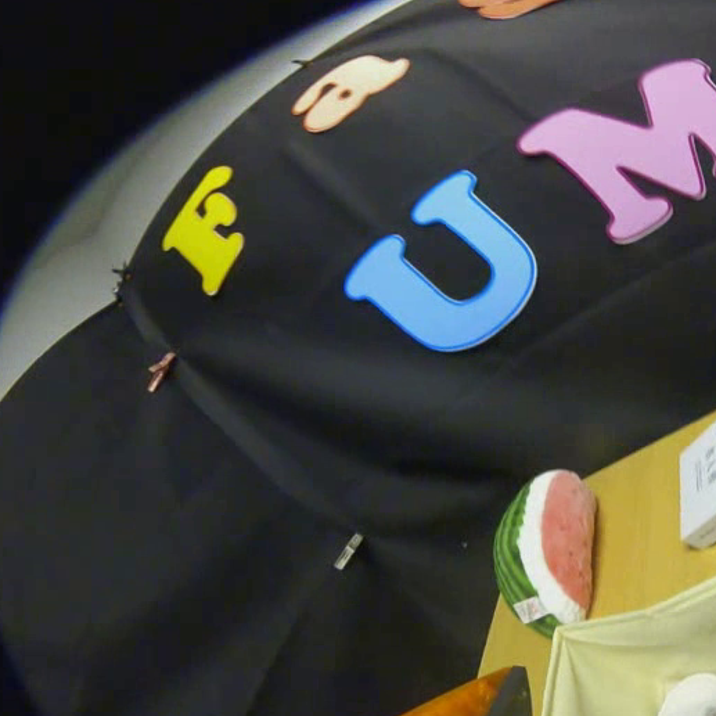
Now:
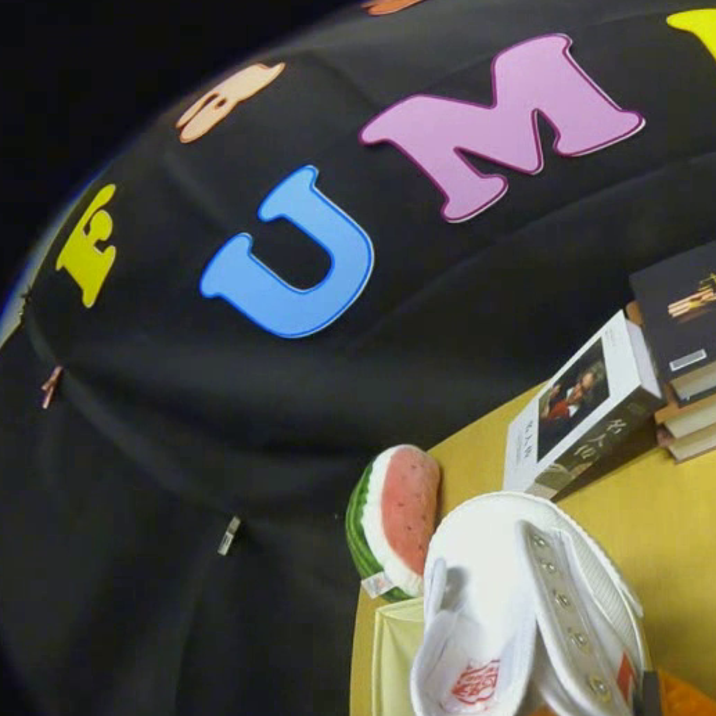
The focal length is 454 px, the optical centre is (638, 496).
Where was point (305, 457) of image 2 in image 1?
[442, 480]
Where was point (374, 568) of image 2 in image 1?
[527, 592]
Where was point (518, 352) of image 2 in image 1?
[686, 380]
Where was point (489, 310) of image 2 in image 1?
[657, 336]
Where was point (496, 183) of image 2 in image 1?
[661, 205]
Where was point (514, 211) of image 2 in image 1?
[679, 234]
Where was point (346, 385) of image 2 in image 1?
[499, 406]
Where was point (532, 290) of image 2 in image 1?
[701, 317]
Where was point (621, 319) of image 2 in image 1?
out of view
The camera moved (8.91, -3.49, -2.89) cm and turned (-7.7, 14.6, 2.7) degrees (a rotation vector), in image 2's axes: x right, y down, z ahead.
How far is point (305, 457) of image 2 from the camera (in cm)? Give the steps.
In image 1: (442, 480)
Lens distortion: too large to triangulate
Depth by eye ~ 77.0 cm
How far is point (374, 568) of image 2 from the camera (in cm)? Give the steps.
In image 1: (527, 592)
Lens distortion: too large to triangulate
Depth by eye ~ 54.1 cm
